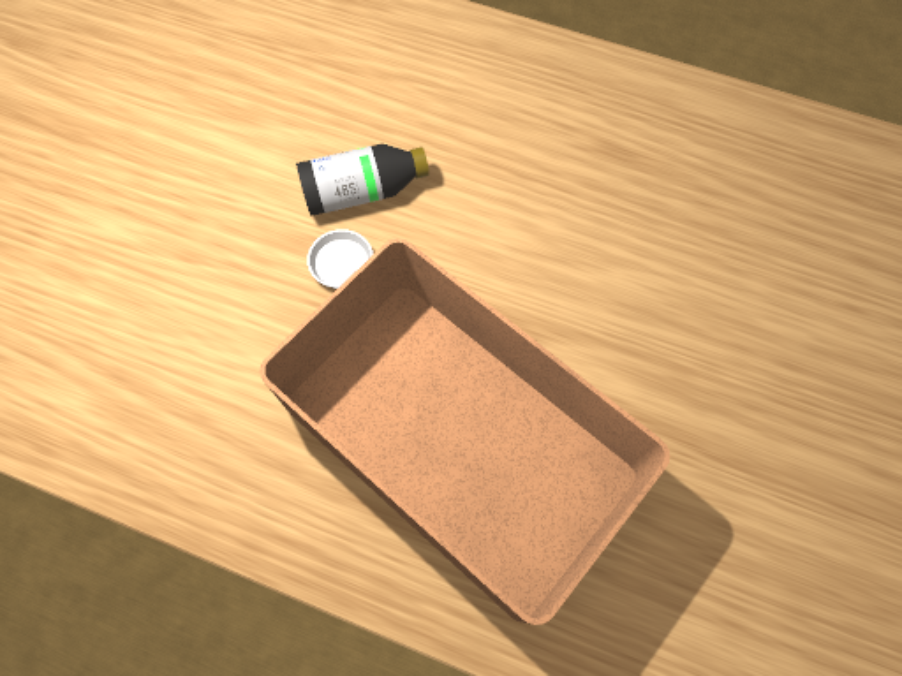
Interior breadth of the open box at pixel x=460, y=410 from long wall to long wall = 16 cm
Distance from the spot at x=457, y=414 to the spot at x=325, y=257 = 21 cm
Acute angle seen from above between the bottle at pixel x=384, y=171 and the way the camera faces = 74°
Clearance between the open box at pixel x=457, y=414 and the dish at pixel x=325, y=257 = 3 cm
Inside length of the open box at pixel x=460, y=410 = 29 cm
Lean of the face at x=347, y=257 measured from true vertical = 90°
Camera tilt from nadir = 22°
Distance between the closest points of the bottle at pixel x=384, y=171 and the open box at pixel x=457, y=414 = 9 cm
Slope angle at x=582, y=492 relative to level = 0°
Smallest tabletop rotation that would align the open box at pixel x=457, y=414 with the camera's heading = 49°
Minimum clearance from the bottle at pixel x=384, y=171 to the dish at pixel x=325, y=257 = 2 cm
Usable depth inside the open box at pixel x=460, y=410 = 9 cm
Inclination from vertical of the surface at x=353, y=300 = 0°
